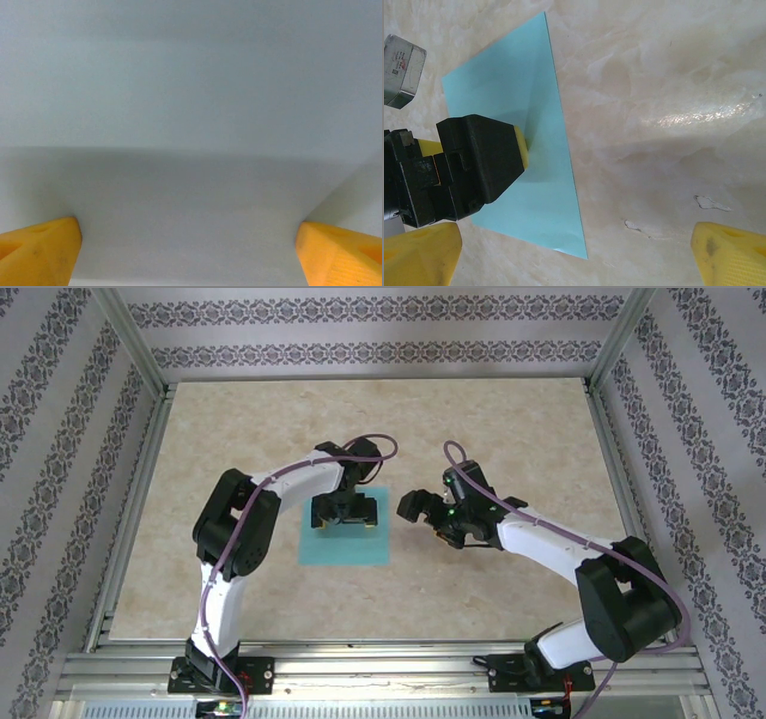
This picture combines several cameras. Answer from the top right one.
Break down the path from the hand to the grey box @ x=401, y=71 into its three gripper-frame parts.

Left: 12.2 cm, up: 4.8 cm and forward: 10.2 cm.

